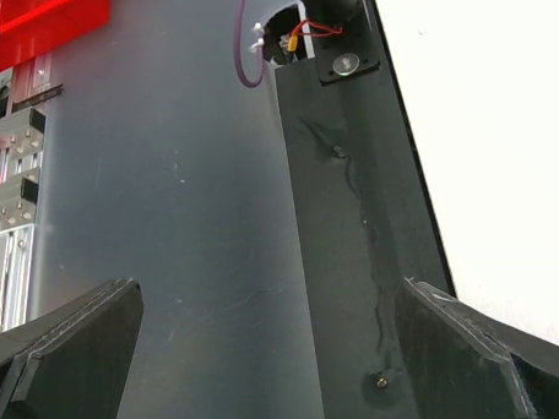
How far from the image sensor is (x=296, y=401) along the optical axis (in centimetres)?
44.6

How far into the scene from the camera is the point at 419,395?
127 millimetres

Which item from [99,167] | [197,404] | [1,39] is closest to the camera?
[197,404]

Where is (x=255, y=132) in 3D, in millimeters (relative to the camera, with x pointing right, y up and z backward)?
(-29, 91, -575)

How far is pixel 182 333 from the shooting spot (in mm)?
516

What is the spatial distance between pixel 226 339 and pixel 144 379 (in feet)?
0.345

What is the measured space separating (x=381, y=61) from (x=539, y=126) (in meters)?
0.180

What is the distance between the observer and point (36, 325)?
9.7 centimetres

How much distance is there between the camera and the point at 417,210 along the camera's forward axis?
0.469m

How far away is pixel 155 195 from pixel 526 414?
1.833 feet

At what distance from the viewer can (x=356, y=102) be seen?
538mm

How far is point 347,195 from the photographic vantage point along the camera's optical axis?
50.0 cm

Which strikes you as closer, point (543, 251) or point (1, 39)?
point (543, 251)

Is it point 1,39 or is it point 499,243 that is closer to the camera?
point 499,243

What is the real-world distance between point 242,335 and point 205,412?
0.084m

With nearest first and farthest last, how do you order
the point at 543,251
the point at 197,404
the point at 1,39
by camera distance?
the point at 543,251 → the point at 197,404 → the point at 1,39

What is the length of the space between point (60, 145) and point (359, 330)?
0.511 metres

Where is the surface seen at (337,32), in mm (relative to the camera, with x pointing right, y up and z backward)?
(68, 208, -570)

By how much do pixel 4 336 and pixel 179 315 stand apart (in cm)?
44.6

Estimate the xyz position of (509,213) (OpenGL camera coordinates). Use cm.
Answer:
(20.7, -0.4, -43.8)

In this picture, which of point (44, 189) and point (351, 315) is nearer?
point (351, 315)

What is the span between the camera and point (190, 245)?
21.72 inches

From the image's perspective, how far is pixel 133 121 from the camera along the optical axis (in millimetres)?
658
